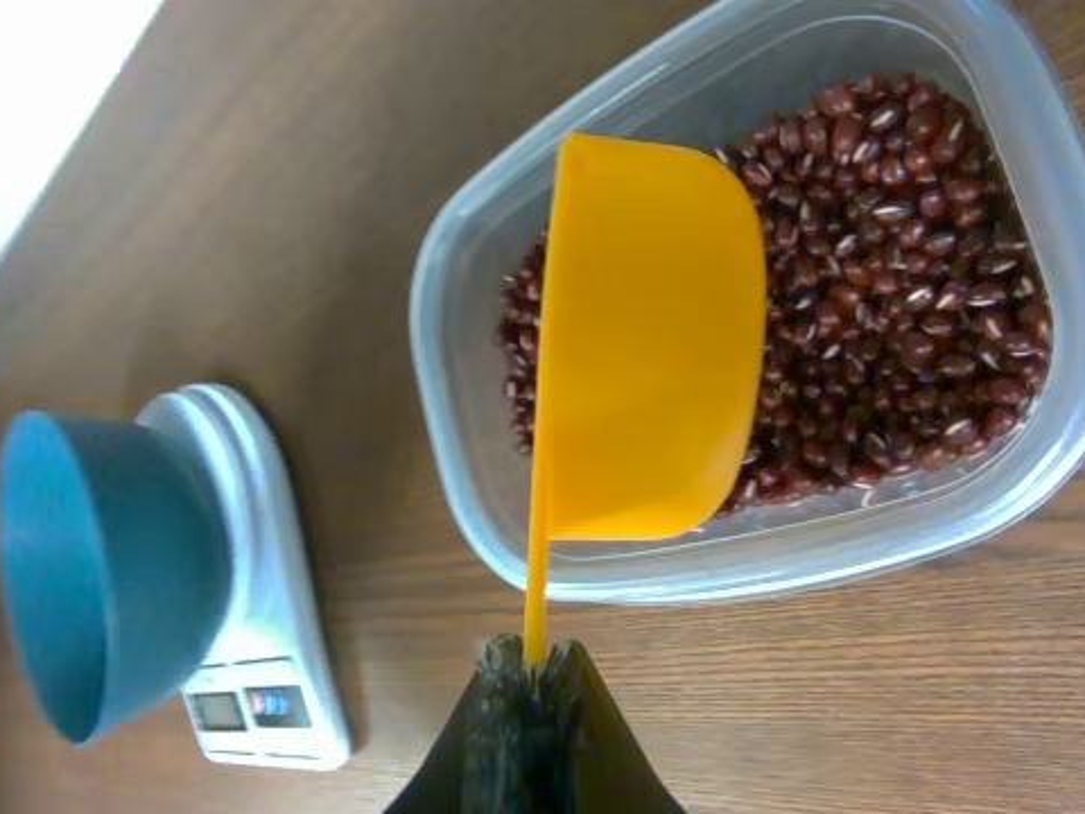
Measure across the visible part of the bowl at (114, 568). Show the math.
Real size: about 14.4 cm
Edge pixels: (113, 421), (113, 729)
Size in pixels = 729 - 421 = 308 px
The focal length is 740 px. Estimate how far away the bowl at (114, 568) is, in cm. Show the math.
Distance = focal length * real size / size in pixels = 740 * 14.4 / 308 = 34.6 cm
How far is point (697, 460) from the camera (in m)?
0.107
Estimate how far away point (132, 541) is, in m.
0.325
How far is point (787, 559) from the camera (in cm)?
14.6
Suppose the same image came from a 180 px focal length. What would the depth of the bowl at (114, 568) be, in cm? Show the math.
Distance = focal length * real size / size in pixels = 180 * 14.4 / 308 = 8.4 cm
